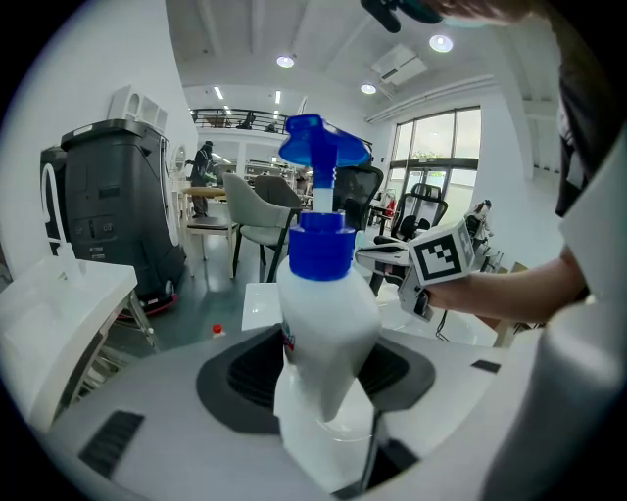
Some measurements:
Question: Of the white spray bottle located at <323, 334> and the spot at <265, 235>, which one is farther from the camera? Answer in a sentence.
Answer: Looking at the spot at <265, 235> and the white spray bottle located at <323, 334>, the one further back is the spot at <265, 235>.

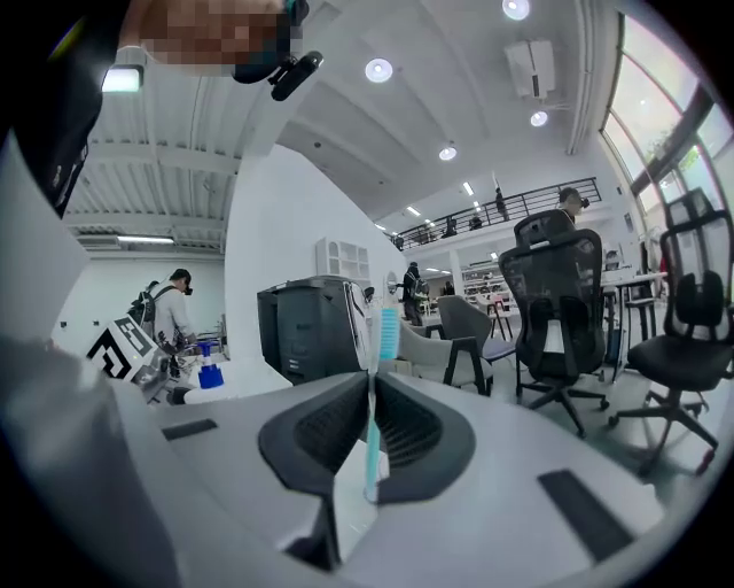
Question: Of the spot at <365, 278> and the spot at <405, 182>, which one is farther from the camera? Answer in a sentence.
Answer: Looking at the spot at <405, 182> and the spot at <365, 278>, the one further back is the spot at <405, 182>.

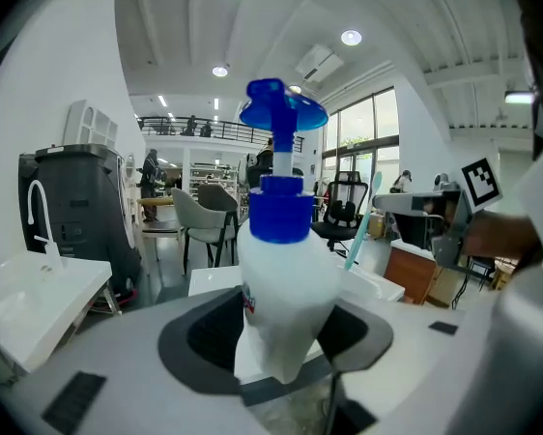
Question: Of the bottle located at <280, 284> and the spot at <165, 259>, which one is farther from the camera? Answer in a sentence.
Answer: Looking at the spot at <165, 259> and the bottle located at <280, 284>, the one further back is the spot at <165, 259>.

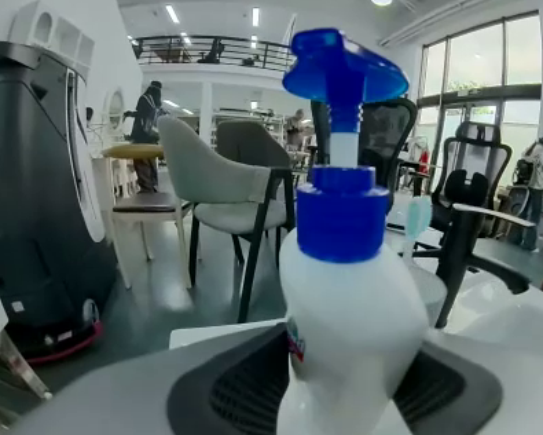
Question: Of the spot at <397, 116> and the pump bottle located at <352, 322>, which one is farther from the camera? Answer in a sentence.
Answer: Looking at the pump bottle located at <352, 322> and the spot at <397, 116>, the one further back is the spot at <397, 116>.

